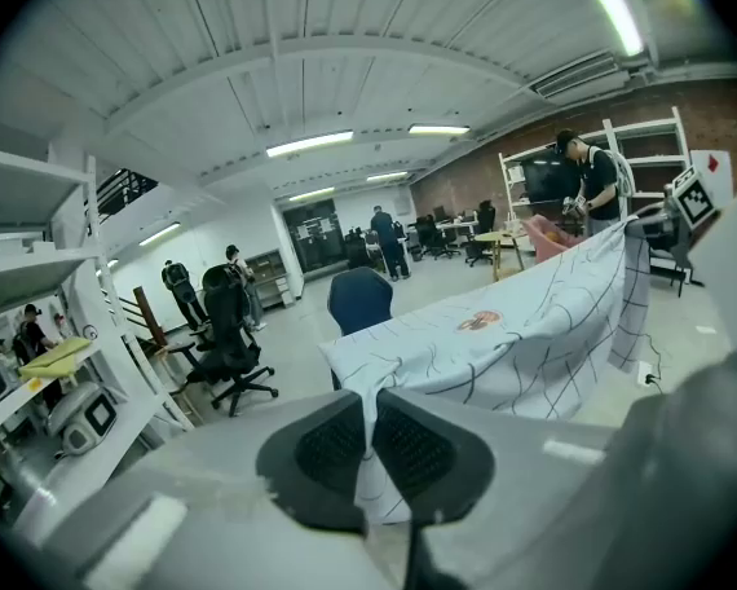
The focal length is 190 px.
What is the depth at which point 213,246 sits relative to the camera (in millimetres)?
3394

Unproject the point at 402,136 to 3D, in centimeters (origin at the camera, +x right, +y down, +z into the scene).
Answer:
(63.9, -287.0, 289.0)

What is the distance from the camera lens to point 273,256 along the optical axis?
149.74 inches

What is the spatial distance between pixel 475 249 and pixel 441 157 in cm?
290.1

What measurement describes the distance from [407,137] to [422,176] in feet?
8.65

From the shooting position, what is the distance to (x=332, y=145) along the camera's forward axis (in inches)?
106.92

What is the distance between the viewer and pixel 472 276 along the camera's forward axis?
2.96 m

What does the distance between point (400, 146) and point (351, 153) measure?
3.609 feet

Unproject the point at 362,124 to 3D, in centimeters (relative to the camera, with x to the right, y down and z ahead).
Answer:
(-7.9, -272.0, 248.4)

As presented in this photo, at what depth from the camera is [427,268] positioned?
4.01 m

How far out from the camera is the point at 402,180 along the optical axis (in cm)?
489.0

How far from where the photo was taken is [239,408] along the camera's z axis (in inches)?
50.50

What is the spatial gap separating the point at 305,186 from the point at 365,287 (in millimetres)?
4298

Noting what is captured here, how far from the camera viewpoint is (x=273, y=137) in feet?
7.05

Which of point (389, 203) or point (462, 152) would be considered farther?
point (389, 203)

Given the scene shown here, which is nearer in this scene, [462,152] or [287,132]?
[287,132]

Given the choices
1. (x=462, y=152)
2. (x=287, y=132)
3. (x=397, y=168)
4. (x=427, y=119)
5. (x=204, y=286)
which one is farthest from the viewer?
(x=397, y=168)

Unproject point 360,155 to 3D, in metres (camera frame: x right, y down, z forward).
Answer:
(-0.170, -3.008, 3.633)

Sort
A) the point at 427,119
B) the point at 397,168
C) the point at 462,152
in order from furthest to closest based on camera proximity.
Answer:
the point at 397,168 > the point at 462,152 > the point at 427,119

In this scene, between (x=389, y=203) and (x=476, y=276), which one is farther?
(x=389, y=203)

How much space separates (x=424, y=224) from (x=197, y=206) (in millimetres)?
5297

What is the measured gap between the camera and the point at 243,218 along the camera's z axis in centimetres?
352.3

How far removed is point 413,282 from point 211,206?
4.48 meters
